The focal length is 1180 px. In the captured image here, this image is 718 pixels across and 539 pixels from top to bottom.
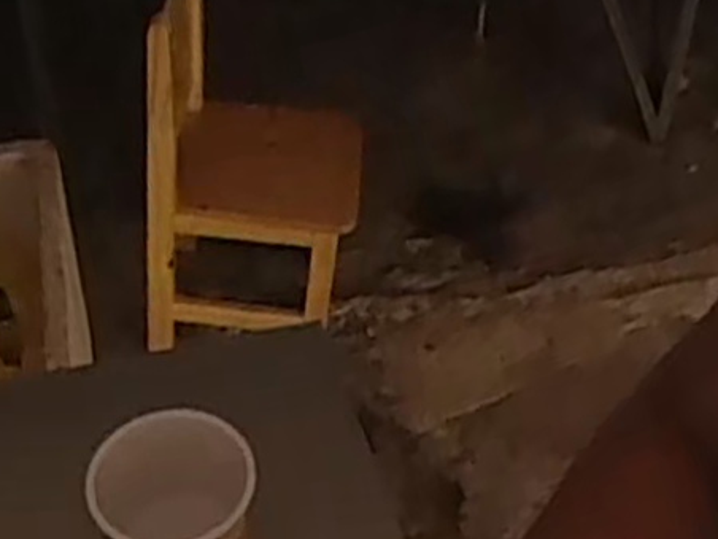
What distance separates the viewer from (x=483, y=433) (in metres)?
1.753

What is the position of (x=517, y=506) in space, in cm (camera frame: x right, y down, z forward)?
(21.8, 32.8, 165.3)

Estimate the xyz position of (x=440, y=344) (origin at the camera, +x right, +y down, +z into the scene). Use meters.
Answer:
(0.127, 0.116, 1.849)

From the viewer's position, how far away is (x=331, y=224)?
1698 millimetres

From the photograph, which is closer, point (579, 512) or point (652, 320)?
point (579, 512)

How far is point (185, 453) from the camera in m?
0.733

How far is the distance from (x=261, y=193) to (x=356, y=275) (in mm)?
313

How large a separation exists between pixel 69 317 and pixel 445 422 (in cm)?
62.5

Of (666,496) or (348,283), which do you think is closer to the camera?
(666,496)

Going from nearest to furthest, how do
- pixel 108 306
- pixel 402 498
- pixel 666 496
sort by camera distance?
pixel 666 496, pixel 402 498, pixel 108 306

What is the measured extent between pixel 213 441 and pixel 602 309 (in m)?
1.296

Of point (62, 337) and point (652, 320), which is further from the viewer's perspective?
point (652, 320)

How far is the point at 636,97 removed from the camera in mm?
2134

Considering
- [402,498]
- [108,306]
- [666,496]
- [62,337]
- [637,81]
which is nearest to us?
[666,496]

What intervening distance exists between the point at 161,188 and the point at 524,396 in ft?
2.080

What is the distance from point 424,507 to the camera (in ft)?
5.342

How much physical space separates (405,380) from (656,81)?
77.3 centimetres

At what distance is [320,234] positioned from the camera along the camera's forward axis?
5.541 ft

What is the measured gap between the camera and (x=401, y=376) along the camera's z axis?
1.806 meters

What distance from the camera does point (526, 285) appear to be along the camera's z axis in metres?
1.972

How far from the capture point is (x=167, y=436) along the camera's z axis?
2.344 ft

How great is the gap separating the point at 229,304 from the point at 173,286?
0.328ft

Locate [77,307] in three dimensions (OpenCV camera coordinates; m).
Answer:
(-0.338, 0.046, 1.403)
